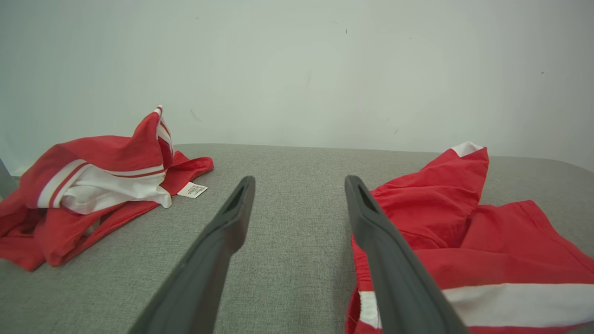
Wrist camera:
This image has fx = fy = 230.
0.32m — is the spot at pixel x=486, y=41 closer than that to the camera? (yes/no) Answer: No.
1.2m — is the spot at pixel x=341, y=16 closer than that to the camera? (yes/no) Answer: Yes.
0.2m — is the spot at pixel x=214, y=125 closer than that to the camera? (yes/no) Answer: No.
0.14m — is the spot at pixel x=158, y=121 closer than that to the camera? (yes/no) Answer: No.
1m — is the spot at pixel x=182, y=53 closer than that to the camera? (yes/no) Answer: Yes.
